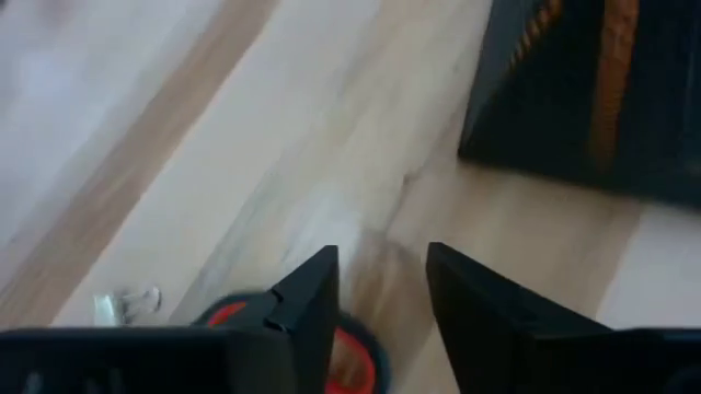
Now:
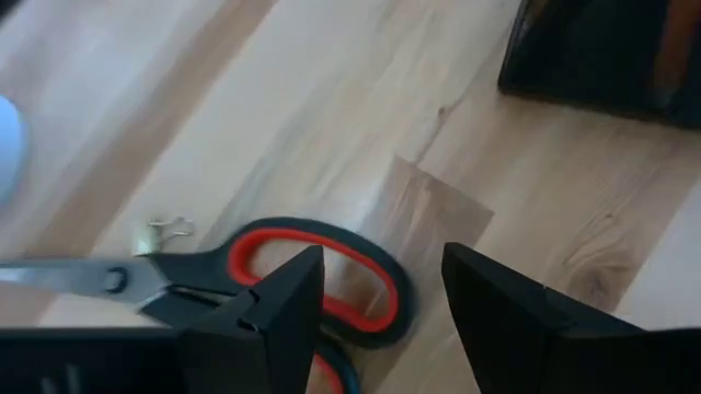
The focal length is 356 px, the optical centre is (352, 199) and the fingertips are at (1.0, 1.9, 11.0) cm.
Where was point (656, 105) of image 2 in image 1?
[595, 169]
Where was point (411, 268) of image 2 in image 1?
[383, 341]
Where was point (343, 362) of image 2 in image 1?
out of view
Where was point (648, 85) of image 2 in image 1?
[586, 157]
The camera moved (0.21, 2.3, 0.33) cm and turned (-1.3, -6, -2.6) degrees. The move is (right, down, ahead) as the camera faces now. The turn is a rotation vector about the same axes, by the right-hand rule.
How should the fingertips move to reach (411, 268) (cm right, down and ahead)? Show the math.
In image 1: (383, 341)
Lens distortion: small
Corrected for the turn = (383, 341) rotated by (1.3, 6, 2.6) degrees = (414, 336)
Disparity in y = 336 − 268 = 68 px
Pixels from centre = 336 − 199 = 137 px
Depth = (focal length × move down − pixels from centre × move ahead) / disparity = (356 × 2.3 − 137 × 0.33) / 68 = (818.8 − 45.21) / 68 = 773.59 / 68 = 11.4 cm
Right of the camera = (x − centre x) × depth / focal length = (411 − 352) × 11.4 / 356 = 1.9 cm
Down from the camera = (y − centre y) × depth / focal length = (268 − 199) × 11.4 / 356 = 2.2 cm
From the fingertips = (right, down, depth) − fingertips = (1.9, 2.2, 11.4) − (1.0, 1.9, 11.0) = (0.9, 0.3, 0.4) cm
Between the fingers? yes
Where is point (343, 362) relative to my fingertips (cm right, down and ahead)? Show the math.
In image 1: out of view, so can't triangulate
Estimated depth ≈ 11.8 cm
Right of the camera = (x − centre x) × depth / focal length = (343 − 352) × 11.8 / 356 = -0.3 cm
Down from the camera = (y − centre y) × depth / focal length = (362 − 199) × 11.8 / 356 = 5.4 cm
From the fingertips = (right, down, depth) − fingertips = (-0.3, 5.4, 11.8) − (1.0, 1.9, 11.0) = (-1.3, 3.5, 0.8) cm
Between the fingers? no
